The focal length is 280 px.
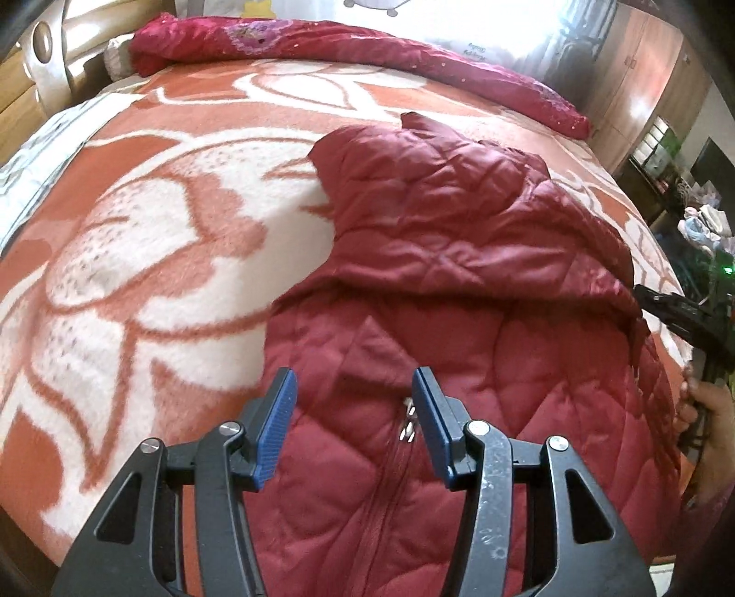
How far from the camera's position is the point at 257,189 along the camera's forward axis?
287 mm

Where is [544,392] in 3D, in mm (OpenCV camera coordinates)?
(139, 67, 164)

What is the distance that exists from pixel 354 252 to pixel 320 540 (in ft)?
0.576

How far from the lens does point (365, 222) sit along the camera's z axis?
19.7 centimetres

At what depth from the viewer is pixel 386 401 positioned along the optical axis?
14.9 cm

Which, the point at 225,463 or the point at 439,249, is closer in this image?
the point at 225,463

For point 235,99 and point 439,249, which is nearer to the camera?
point 439,249

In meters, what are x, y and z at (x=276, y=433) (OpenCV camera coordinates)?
(-0.026, 0.044, 0.085)

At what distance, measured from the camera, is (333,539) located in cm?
10.5

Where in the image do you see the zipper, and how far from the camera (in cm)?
(407,423), 14.6 cm

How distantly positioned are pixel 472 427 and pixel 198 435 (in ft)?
0.543

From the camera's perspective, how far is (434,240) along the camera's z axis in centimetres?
18.9

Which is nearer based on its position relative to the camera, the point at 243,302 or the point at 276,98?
the point at 243,302

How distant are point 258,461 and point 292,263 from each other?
19.4 centimetres

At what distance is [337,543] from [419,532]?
0.145 ft

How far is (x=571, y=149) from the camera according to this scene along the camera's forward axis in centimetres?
65.7

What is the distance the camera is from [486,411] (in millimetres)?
152

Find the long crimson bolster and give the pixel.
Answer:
[368,51]

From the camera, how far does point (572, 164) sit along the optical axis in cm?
56.6

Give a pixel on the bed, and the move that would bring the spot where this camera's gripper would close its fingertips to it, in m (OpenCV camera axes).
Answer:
[152, 239], offset (-0.204, -0.097, 0.100)
